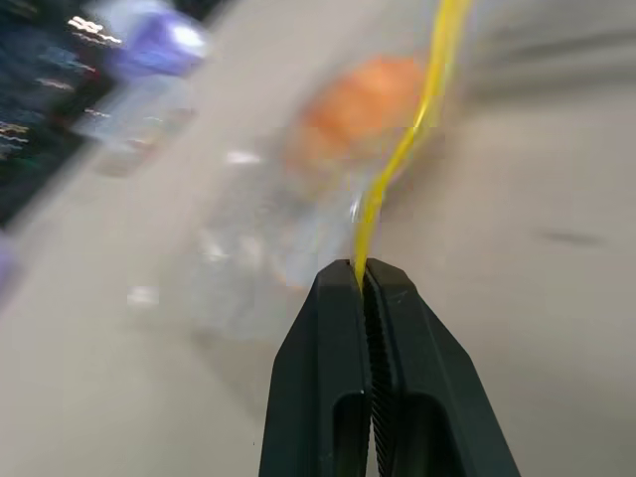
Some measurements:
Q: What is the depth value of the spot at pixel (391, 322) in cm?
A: 7.0 cm
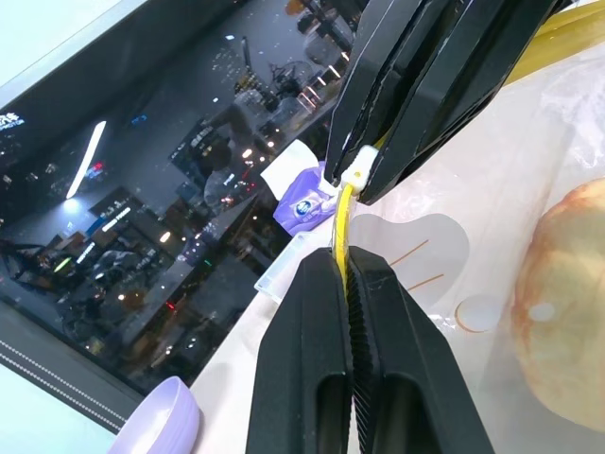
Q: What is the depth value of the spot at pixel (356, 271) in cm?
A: 8.0 cm
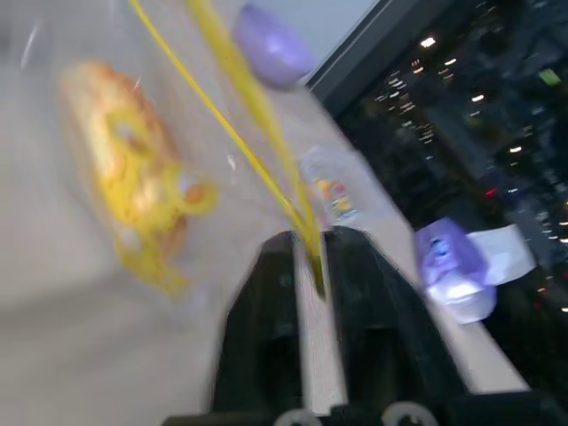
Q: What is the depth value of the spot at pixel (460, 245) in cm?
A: 43.5 cm
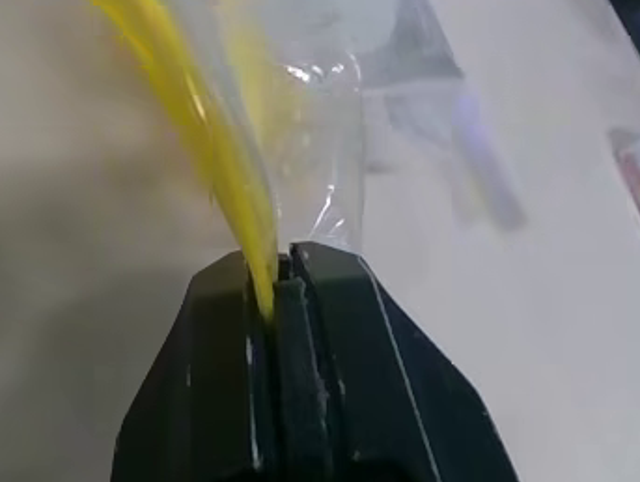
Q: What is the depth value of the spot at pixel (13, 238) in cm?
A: 10.8 cm
